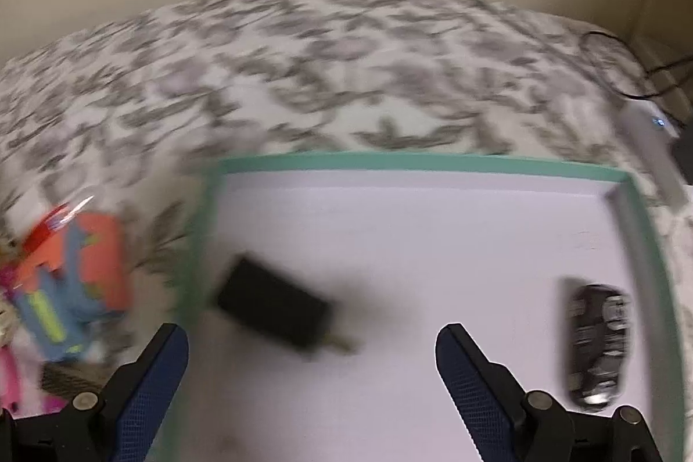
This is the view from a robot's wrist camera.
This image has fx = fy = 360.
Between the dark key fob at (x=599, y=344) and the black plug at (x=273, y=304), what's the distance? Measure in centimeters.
Looks like 16.5 centimeters.
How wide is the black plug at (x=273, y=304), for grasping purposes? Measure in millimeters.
Close to 27 millimeters.
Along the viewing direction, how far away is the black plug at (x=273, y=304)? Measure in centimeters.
Around 14.8 centimeters.
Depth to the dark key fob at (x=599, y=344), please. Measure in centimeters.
Maybe 12.9 centimeters.
